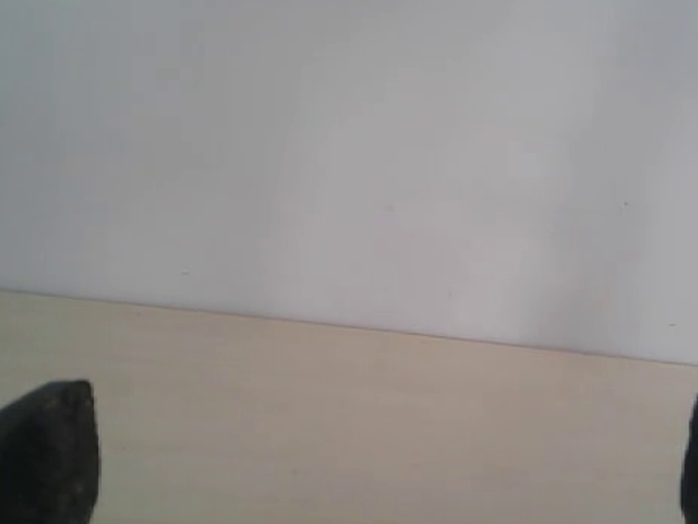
Is it the case that the spot at pixel [202, 426] lies farther from the camera than the spot at pixel [420, 49]?
A: Yes B: No
B
I'd like the distance from the camera to the spot at pixel [344, 353].
A: 27 inches B: 41 inches C: 18 inches D: 11 inches
A
Estimate the distance between the camera and the spot at pixel [265, 283].
A: 28 inches B: 13 inches
A
Find the distance between the spot at pixel [252, 85] and the camera.
A: 45 inches B: 25 inches
B
Distance of the spot at pixel [492, 283] from the lens?
A: 16 inches B: 29 inches
B
Find the depth of the spot at pixel [548, 147].
A: 27 inches B: 49 inches
A
